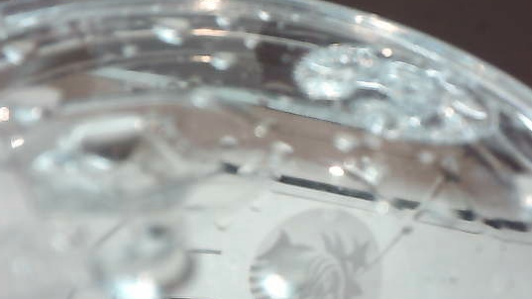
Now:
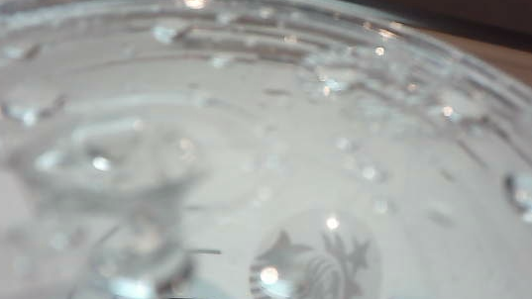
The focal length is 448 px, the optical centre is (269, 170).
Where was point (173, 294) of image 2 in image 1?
moved
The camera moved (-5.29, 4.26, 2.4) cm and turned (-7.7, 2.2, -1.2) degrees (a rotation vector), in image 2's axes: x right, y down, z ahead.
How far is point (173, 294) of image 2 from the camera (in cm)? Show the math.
Match in image 1: it moved, so can't triangulate
Depth by eye ~ 18.7 cm
